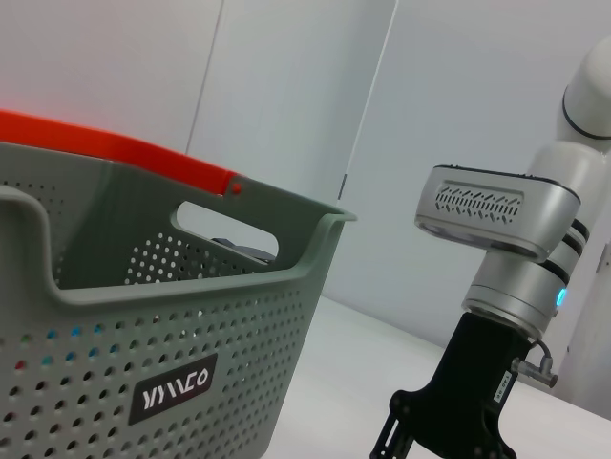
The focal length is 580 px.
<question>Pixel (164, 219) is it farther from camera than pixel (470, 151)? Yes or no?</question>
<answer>no</answer>
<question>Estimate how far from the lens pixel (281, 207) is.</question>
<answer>46.6 cm</answer>
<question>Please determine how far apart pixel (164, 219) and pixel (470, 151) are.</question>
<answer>52.9 cm</answer>
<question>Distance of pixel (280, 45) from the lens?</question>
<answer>69.2 cm</answer>
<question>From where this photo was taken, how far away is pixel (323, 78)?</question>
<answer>79.6 cm</answer>
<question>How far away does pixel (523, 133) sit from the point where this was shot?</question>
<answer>84.3 cm</answer>
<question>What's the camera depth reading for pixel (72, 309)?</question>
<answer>20.9 cm</answer>
